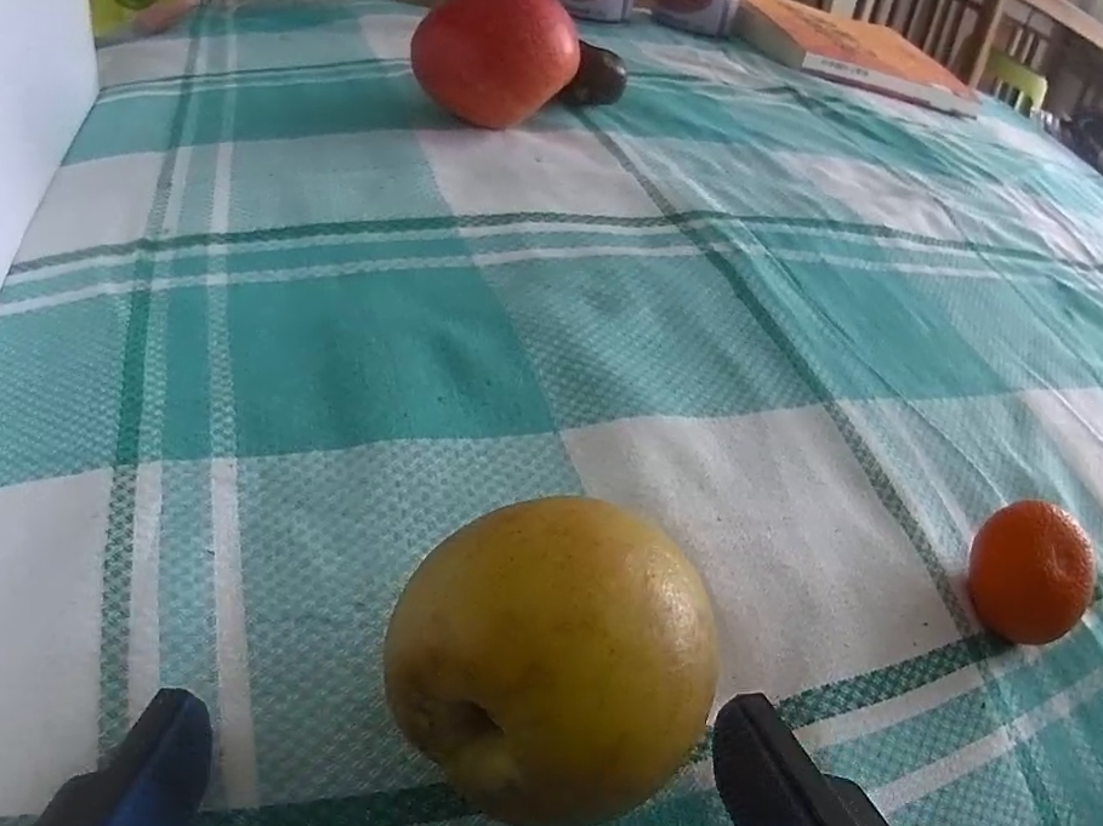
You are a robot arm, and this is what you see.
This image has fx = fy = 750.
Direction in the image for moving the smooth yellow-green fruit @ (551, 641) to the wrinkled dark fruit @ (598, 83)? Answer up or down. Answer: up
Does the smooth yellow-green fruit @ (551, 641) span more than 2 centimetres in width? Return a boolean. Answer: true
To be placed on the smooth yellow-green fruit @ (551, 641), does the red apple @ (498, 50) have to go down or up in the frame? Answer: down
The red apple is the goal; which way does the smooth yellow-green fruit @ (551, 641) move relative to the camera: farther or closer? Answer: farther
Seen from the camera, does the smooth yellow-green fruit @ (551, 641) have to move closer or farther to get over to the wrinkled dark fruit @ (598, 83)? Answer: farther
